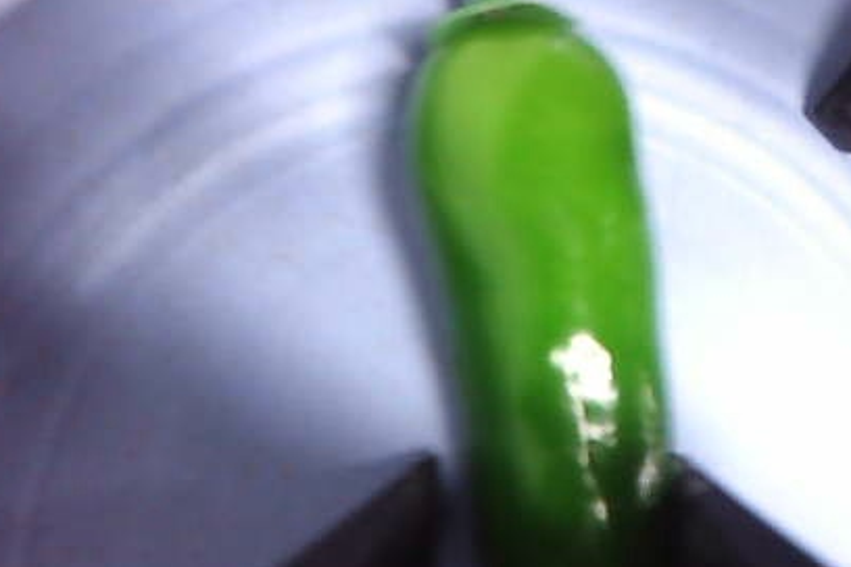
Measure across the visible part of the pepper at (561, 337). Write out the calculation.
True size ~ 2.8 cm
Edges: (455, 351), (656, 326)
Size in pixels = sqrt((656 - 455)**2 + (351 - 326)**2) = 203 px
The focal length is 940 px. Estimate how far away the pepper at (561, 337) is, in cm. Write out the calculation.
Depth = focal length * true size / size in pixels = 940 * 2.8 / 203 = 13.0 cm
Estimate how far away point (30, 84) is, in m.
0.123
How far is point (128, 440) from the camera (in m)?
0.138
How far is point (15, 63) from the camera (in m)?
0.120
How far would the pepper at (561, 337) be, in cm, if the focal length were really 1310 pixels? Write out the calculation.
Depth = focal length * true size / size in pixels = 1310 * 2.8 / 203 = 18.1 cm
